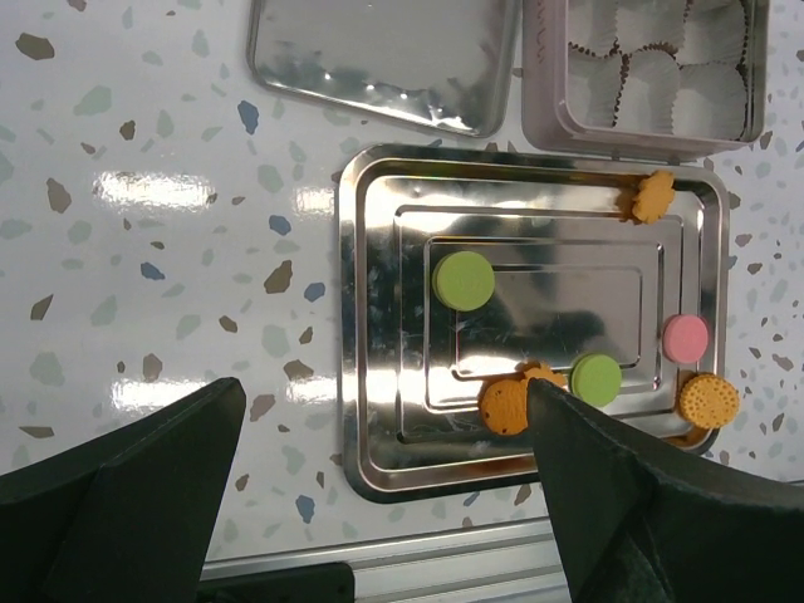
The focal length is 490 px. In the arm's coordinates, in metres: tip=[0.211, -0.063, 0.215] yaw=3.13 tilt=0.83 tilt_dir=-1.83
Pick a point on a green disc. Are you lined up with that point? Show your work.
Green disc: pixel (465, 273)
Where the gripper would land if lowered straight down: (316, 327)
Gap right in the image ≈ 0.109 m
Gap up in the image ≈ 0.040 m
Image right, in the arm's axes = (cos(yaw), sin(yaw)) = (cos(3.13), sin(3.13)) = (-1.000, 0.012)
Image up, in the arm's axes = (-sin(yaw), cos(yaw)) = (-0.012, -1.000)
Move = gap right · image right + gap up · image up = 0.109 · (-1.000, 0.012) + 0.040 · (-0.012, -1.000) = (-0.109, -0.039) m
Target = tip + move = (0.211, -0.063) + (-0.109, -0.039) = (0.102, -0.102) m
Length of the move = √((-0.109)² + (-0.039)²) = 0.116 m
Lined up (within 0.02 m)? 0.116 ≥ 0.02, so no
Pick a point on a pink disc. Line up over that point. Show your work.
Pink disc: pixel (685, 342)
Where the gripper would land if lowered straight down: (316, 327)
Gap right in the image ≈ 0.320 m
Gap up in the image ≈ -0.017 m
Image right, in the arm's axes = (cos(yaw), sin(yaw)) = (cos(3.13), sin(3.13)) = (-1.000, 0.012)
Image up, in the arm's axes = (-sin(yaw), cos(yaw)) = (-0.012, -1.000)
Move = gap right · image right + gap up · image up = 0.320 · (-1.000, 0.012) + (-0.017) · (-0.012, -1.000) = (-0.320, 0.021) m
Target = tip + move = (0.211, -0.063) + (-0.320, 0.021) = (-0.109, -0.042) m
Length of the move = √((-0.320)² + 0.021²) = 0.321 m
Lined up already (within 0.02 m)? 0.321 ≥ 0.02, so no
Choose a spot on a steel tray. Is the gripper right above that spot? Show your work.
Steel tray: pixel (591, 282)
Where the gripper would land if lowered straight down: (316, 327)
Gap right in the image ≈ 0.225 m
Gap up in the image ≈ 0.035 m
Image right, in the arm's axes = (cos(yaw), sin(yaw)) = (cos(3.13), sin(3.13)) = (-1.000, 0.012)
Image up, in the arm's axes = (-sin(yaw), cos(yaw)) = (-0.012, -1.000)
Move = gap right · image right + gap up · image up = 0.225 · (-1.000, 0.012) + 0.035 · (-0.012, -1.000) = (-0.225, -0.032) m
Target = tip + move = (0.211, -0.063) + (-0.225, -0.032) = (-0.014, -0.095) m
Length of the move = √((-0.225)² + (-0.032)²) = 0.227 m
Lined up (within 0.02 m)? 0.227 ≥ 0.02, so no
